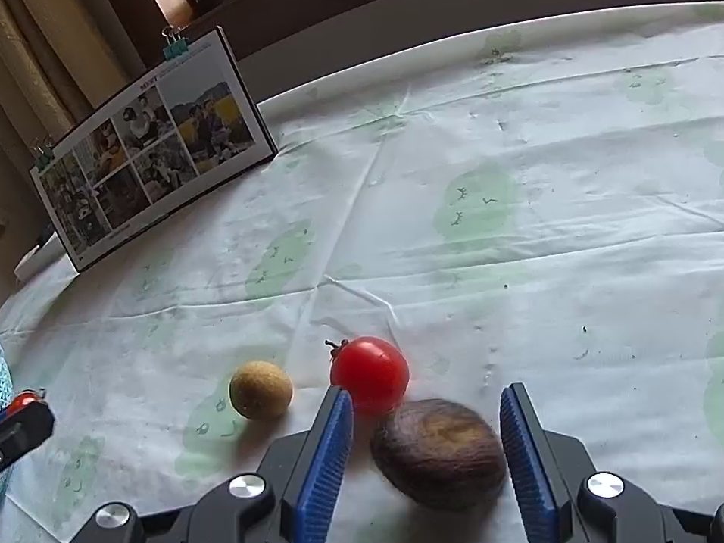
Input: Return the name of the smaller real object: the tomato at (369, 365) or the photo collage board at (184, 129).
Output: The tomato
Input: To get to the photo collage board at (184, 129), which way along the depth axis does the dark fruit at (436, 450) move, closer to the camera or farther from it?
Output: Farther
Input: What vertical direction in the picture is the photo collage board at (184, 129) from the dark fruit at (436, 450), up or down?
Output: Up
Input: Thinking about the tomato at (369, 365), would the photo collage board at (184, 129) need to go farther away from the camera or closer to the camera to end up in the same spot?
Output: Closer
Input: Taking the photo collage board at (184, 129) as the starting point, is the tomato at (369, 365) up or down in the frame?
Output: Down
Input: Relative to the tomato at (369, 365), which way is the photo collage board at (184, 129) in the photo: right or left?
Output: Left
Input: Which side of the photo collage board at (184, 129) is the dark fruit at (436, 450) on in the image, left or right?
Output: Right
